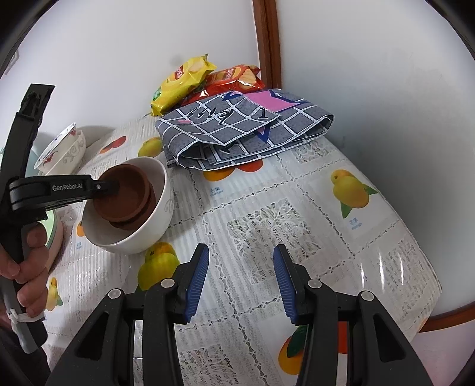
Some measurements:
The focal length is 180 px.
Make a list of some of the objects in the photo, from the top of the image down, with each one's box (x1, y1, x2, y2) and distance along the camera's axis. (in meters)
- yellow chip bag: [151, 54, 217, 116]; 0.318 m
- red chip bag: [180, 64, 265, 106]; 0.332 m
- folded gray checkered cloth: [155, 89, 334, 170]; 0.258 m
- white bowl: [82, 157, 174, 254]; 0.162 m
- brown round lid: [93, 164, 150, 222]; 0.185 m

